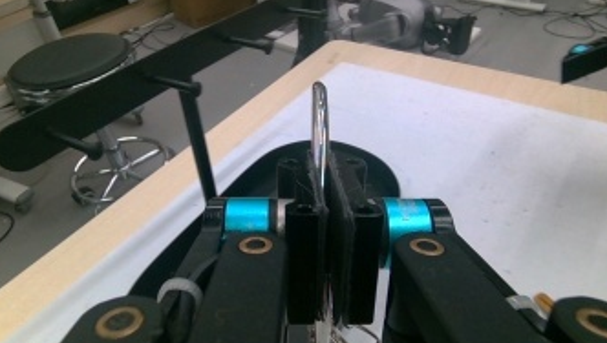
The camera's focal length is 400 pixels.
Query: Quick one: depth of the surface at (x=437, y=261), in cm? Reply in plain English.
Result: Relative to the camera, the surface at (x=437, y=261) sits at a depth of 7.0 cm.
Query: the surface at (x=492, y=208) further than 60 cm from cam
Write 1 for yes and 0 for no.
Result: 0
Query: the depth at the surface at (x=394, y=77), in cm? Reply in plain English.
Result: The estimated depth of the surface at (x=394, y=77) from the camera is 58.9 cm.
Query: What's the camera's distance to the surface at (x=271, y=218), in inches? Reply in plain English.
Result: The distance from the camera to the surface at (x=271, y=218) is 3.5 in.
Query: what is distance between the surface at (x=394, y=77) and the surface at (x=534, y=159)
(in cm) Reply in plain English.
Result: The real-world distance between the surface at (x=394, y=77) and the surface at (x=534, y=159) is approximately 22.7 cm.
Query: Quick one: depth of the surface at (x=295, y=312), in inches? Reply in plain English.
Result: The surface at (x=295, y=312) lies at roughly 3.4 in from the camera.
